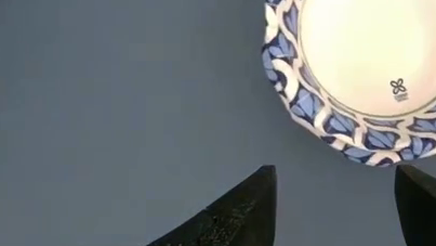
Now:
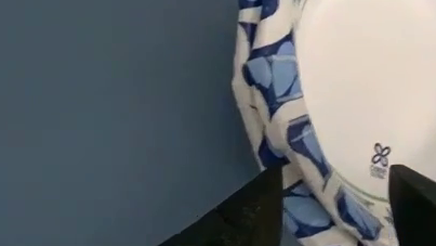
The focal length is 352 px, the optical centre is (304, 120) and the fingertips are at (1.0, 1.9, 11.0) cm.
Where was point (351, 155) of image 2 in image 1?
[377, 98]
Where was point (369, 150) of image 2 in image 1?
[388, 87]
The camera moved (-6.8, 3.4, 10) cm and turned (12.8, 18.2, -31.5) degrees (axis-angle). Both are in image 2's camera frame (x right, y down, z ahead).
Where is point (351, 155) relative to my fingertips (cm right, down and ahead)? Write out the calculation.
Same point in image 1: (377, 98)
Lens distortion: small
With the camera's turn undone = (377, 98) rotated by (-12.8, -18.2, 31.5) degrees = (249, 185)
Disparity in x = 249 − 351 = -102 px
Pixels from centre = 249 − 304 = -55 px
Depth = (focal length × move right − pixels from centre × move ahead) ÷ disparity = (352 × (-6.8) − (-55) × 10) ÷ (-102) = (-2393.6 − (-550)) ÷ (-102) = -1843.6 ÷ (-102) = 18.1 cm
Right of the camera = (x − centre x) × depth ÷ focal length = (351 − 304) × 18.1 ÷ 352 = 2.4 cm
Down from the camera = (y − centre y) × depth ÷ focal length = (155 − 120) × 18.1 ÷ 352 = 1.8 cm
From the fingertips = (right, down, depth) − fingertips = (2.4, 1.8, 18.1) − (1.0, 1.9, 11.0) = (1.4, -0.1, 7.1) cm
Between the fingers? no
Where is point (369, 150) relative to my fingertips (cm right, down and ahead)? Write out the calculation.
Same point in image 1: (388, 87)
Lens distortion: small
With the camera's turn undone = (388, 87) rotated by (-12.8, -18.2, 31.5) degrees = (263, 181)
Disparity in x = 263 − 369 = -106 px
Pixels from centre = 263 − 304 = -41 px
Depth = (focal length × move right − pixels from centre × move ahead) ÷ disparity = (352 × (-6.8) − (-41) × 10) ÷ (-106) = (-2393.6 − (-410)) ÷ (-106) = -1983.6 ÷ (-106) = 18.7 cm
Right of the camera = (x − centre x) × depth ÷ focal length = (369 − 304) × 18.7 ÷ 352 = 3.5 cm
Down from the camera = (y − centre y) × depth ÷ focal length = (150 − 120) × 18.7 ÷ 352 = 1.6 cm
From the fingertips = (right, down, depth) − fingertips = (3.5, 1.6, 18.7) − (1.0, 1.9, 11.0) = (2.5, -0.3, 7.7) cm
Between the fingers? no
